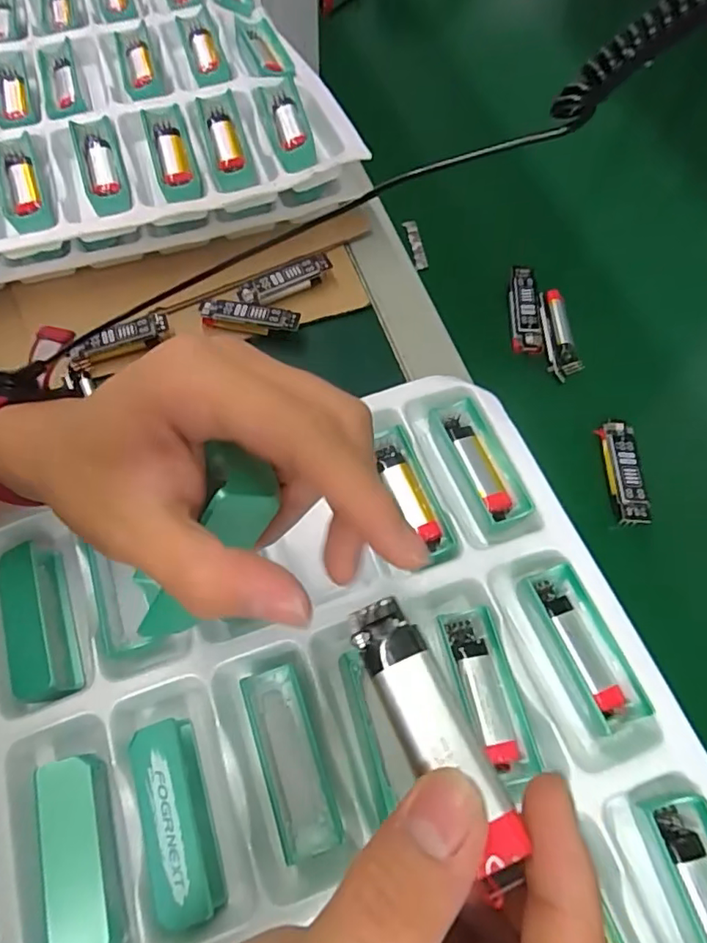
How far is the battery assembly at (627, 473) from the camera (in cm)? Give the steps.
Endpoints: (611, 420), (635, 525)
Real span ≈ 6.4 cm
Span in pixels = √((635 - 611)² + (525 - 420)²) = 108 px
Focal length ≈ 550 px
Distance = focal length · real span / span in pixels = 550 · 6.4 / 108 = 32.6 cm
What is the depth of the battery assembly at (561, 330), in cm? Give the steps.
Endpoints: (543, 291), (568, 378)
Real span ≈ 6.2 cm
Span in pixels = √((568 - 543)² + (378 - 291)²) = 91 px
Distance = focal length · real span / span in pixels = 550 · 6.2 / 91 = 37.5 cm
